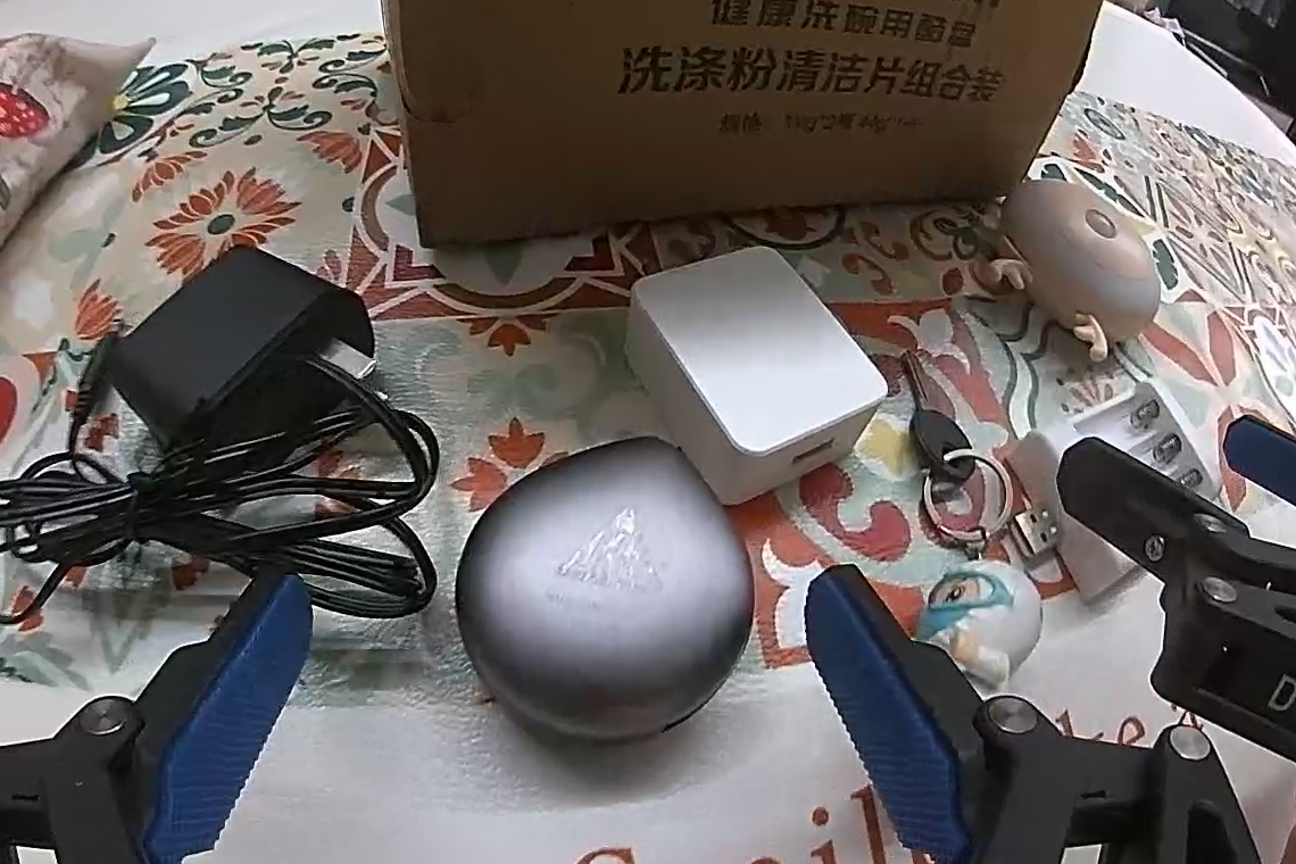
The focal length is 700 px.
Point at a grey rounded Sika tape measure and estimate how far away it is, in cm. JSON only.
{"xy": [601, 589], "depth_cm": 11.2}
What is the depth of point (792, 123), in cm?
17.9
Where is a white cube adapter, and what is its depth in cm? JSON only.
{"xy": [759, 384], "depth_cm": 14.5}
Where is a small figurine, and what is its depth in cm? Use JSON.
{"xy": [1076, 256], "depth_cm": 17.7}
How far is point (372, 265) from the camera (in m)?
0.194
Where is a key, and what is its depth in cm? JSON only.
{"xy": [937, 435], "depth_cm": 15.8}
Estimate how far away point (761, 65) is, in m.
0.161
